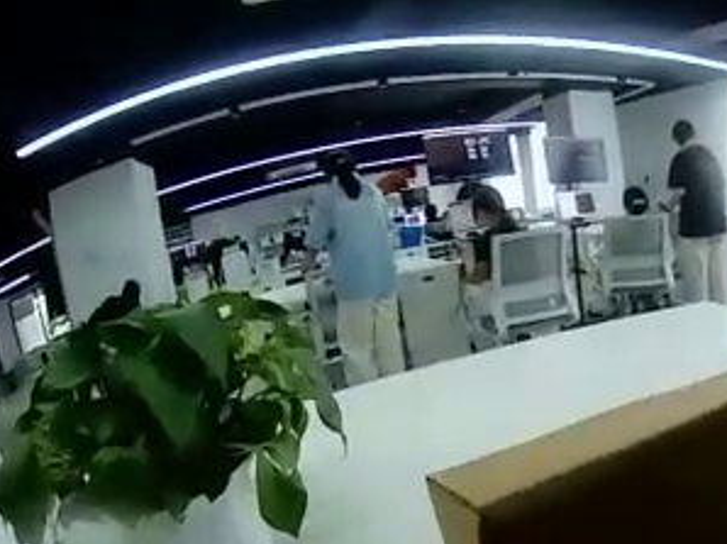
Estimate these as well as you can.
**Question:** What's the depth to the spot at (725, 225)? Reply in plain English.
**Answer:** The spot at (725, 225) is at a depth of 115.4 in.

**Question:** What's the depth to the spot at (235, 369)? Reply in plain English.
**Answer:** The spot at (235, 369) is at a depth of 17.6 in.

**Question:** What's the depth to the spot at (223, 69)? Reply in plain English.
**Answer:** The spot at (223, 69) is at a depth of 147.5 in.

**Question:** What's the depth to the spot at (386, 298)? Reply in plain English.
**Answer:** The spot at (386, 298) is at a depth of 112.2 in.

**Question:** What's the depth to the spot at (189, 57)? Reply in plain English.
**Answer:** The spot at (189, 57) is at a depth of 140.0 in.

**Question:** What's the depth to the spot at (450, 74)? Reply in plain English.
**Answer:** The spot at (450, 74) is at a depth of 199.7 in.

